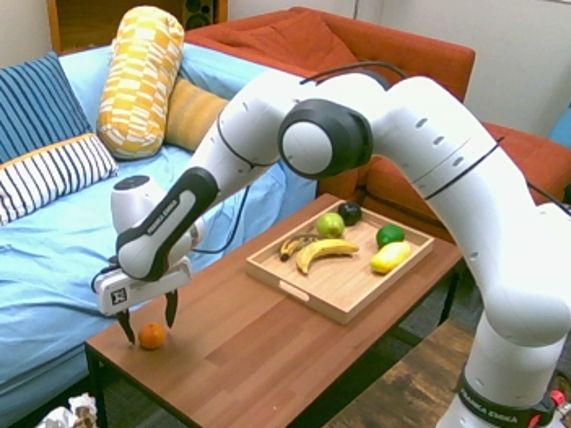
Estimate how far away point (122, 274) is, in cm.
123.1
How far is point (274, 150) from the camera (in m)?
0.935
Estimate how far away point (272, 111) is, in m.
0.891
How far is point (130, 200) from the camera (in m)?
1.140
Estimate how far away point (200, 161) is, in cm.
97.3
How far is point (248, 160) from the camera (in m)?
0.952
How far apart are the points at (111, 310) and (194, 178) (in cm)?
38.8
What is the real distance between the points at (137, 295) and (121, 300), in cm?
3.5
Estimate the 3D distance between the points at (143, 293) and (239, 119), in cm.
47.0
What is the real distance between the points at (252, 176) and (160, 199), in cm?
22.1
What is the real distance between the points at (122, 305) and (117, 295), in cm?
2.6
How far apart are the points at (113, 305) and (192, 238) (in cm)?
22.7
